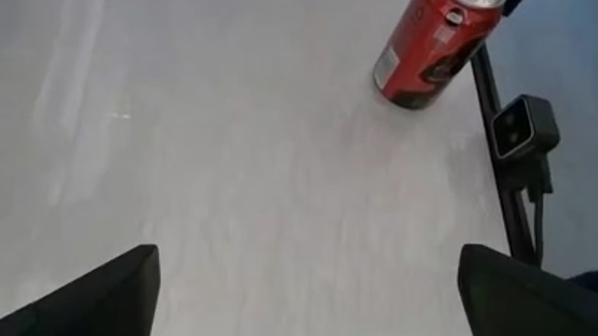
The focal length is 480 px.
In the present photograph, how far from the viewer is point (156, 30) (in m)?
0.432

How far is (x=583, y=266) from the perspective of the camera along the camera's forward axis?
56.81 inches

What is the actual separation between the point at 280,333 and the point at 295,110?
190mm

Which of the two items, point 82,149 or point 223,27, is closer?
point 82,149

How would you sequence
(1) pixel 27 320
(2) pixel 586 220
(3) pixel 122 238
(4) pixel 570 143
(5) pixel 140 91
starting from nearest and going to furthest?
(1) pixel 27 320 < (3) pixel 122 238 < (5) pixel 140 91 < (2) pixel 586 220 < (4) pixel 570 143

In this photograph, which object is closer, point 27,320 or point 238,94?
point 27,320

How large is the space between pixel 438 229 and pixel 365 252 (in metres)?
0.069

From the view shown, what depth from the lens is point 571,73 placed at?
6.080 feet

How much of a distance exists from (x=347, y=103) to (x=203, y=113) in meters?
0.131

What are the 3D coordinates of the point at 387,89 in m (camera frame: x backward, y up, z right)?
(-0.437, 0.069, 0.077)

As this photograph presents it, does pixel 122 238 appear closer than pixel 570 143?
Yes

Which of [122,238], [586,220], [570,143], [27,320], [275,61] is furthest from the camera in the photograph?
[570,143]

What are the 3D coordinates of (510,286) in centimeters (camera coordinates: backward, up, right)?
(-8.8, -2.1, 3.7)

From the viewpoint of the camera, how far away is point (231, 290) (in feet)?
1.103

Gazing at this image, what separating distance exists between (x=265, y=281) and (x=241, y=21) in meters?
0.252

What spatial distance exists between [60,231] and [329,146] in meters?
0.222

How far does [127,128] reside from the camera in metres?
0.377

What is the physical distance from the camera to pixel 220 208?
0.364 meters

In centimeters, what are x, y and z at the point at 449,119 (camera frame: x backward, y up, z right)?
(-46.2, 4.5, 13.9)

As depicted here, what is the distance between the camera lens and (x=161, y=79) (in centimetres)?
40.7

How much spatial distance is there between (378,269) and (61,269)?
22.9cm

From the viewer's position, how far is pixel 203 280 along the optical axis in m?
0.335

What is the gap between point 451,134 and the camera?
0.454 meters
